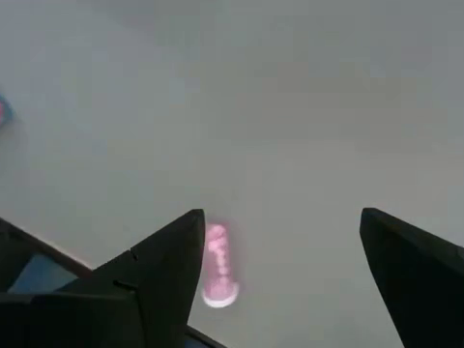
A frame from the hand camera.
required gripper move to reach the pink bottle at (217, 266)	4.4 centimetres left, 10.0 centimetres down, 11.0 centimetres forward.
